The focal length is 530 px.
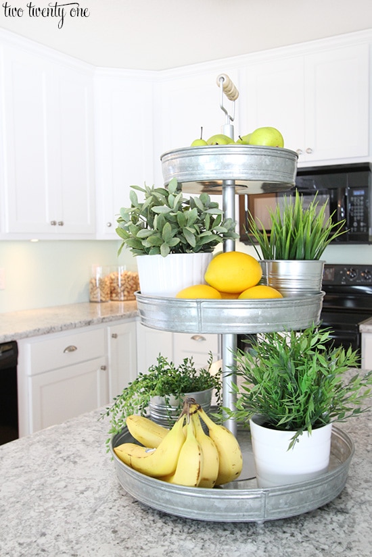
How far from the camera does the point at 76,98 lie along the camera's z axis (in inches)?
129

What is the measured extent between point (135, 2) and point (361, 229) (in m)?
1.63

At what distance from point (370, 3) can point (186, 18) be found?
0.87m

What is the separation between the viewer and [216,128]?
3.44 meters

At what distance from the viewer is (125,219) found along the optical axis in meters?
0.94

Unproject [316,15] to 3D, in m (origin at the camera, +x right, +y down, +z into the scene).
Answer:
(0.65, -1.31, 2.64)

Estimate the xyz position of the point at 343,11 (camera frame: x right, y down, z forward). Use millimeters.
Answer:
(770, -1303, 2594)

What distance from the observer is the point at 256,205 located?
126 inches

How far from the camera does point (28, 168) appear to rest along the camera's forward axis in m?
2.93

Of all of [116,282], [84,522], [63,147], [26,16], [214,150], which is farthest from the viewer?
[116,282]

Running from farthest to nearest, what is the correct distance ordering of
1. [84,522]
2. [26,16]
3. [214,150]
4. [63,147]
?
[63,147] → [26,16] → [214,150] → [84,522]

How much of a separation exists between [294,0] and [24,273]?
215cm

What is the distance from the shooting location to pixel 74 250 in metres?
3.72

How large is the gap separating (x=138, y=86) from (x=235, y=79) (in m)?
0.66

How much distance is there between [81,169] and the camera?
3.33m

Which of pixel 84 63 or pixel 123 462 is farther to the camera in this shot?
pixel 84 63

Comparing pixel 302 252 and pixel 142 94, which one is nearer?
pixel 302 252

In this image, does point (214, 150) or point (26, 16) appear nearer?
point (214, 150)

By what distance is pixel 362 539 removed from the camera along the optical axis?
27.8 inches

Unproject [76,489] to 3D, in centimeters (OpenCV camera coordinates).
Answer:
(-18, 34, 86)

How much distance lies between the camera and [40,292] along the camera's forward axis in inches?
136

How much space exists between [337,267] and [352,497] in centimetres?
252

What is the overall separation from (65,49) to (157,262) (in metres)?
2.59
